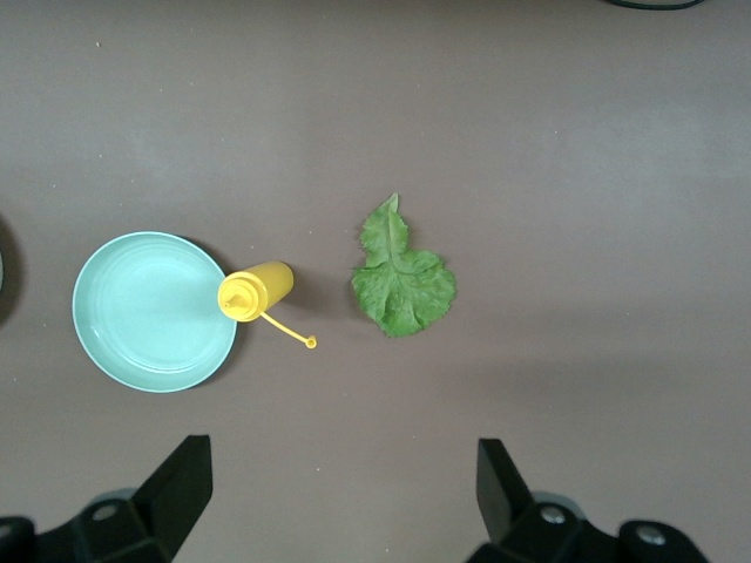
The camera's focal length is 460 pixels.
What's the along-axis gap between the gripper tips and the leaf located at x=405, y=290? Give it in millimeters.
394 mm
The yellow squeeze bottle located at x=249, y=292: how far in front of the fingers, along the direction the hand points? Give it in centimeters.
25.3 cm
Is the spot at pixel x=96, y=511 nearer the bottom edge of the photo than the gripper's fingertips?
Yes
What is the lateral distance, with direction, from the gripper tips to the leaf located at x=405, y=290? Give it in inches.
1.9 in to the right
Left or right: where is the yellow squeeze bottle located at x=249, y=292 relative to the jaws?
Left
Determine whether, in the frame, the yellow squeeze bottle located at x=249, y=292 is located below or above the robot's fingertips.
Above
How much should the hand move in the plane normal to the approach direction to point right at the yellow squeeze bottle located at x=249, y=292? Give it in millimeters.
104 mm to the left, 23 mm up
